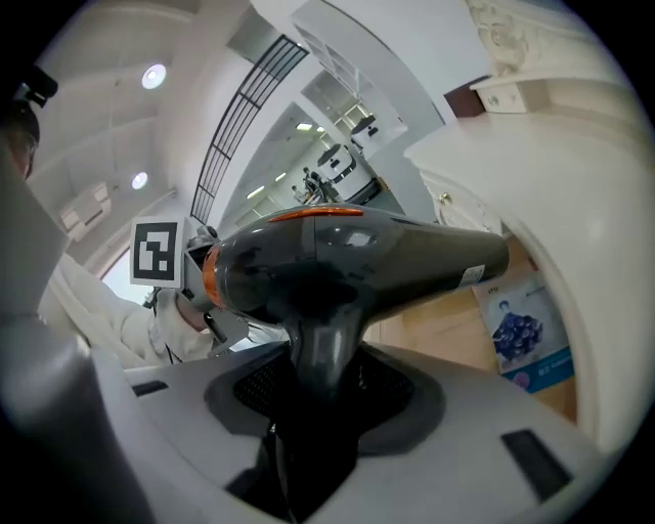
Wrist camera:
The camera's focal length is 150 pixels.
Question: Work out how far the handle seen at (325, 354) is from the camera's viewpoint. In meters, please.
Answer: 0.07

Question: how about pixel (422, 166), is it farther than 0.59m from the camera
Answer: no

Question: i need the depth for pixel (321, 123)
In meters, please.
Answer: 2.34

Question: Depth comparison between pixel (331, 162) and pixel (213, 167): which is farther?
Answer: pixel (213, 167)

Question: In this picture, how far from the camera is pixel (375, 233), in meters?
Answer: 0.06

